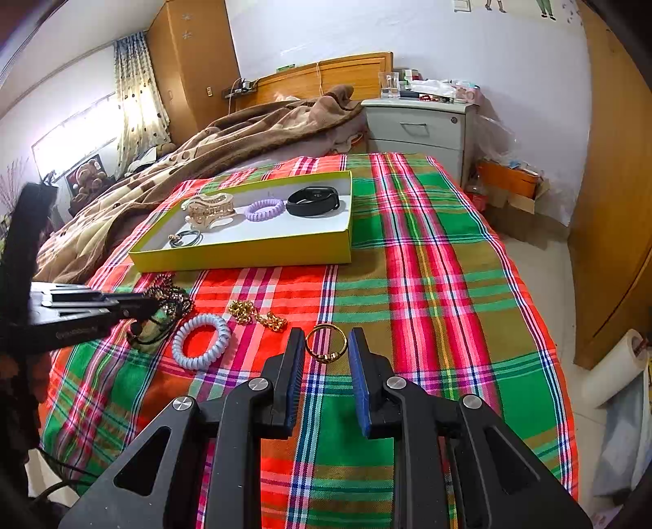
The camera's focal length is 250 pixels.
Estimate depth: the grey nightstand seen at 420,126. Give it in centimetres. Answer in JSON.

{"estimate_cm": 73.8}

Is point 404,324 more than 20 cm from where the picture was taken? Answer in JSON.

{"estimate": false}

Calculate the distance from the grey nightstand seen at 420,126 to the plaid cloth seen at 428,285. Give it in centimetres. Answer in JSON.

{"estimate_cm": 80.9}

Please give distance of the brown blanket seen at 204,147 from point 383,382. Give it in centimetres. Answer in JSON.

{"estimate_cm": 127.7}

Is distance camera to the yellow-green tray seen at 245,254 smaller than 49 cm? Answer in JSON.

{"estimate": true}

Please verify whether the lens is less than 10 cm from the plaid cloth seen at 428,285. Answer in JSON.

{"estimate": false}

